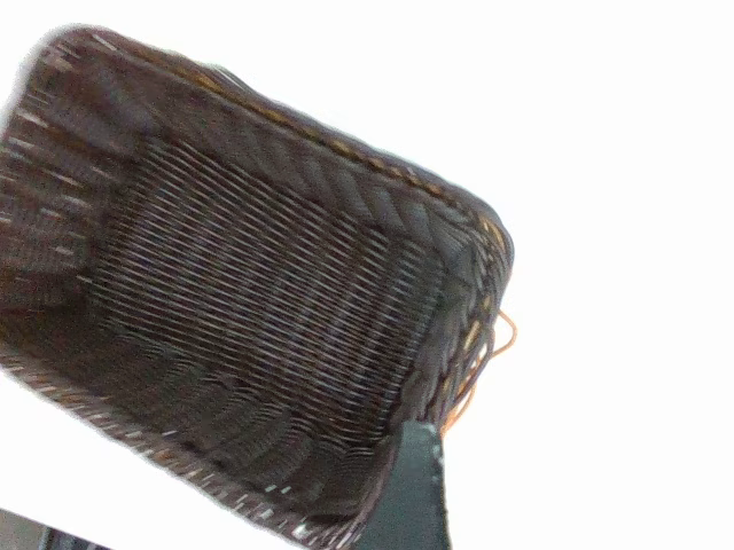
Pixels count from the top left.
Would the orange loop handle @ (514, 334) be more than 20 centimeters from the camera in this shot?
yes
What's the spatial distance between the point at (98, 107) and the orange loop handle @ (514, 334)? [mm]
308 millimeters
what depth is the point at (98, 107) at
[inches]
17.2 inches
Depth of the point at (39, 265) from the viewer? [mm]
455 millimeters
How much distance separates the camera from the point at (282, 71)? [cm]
51.6 centimeters
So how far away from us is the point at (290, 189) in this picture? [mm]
484 millimeters
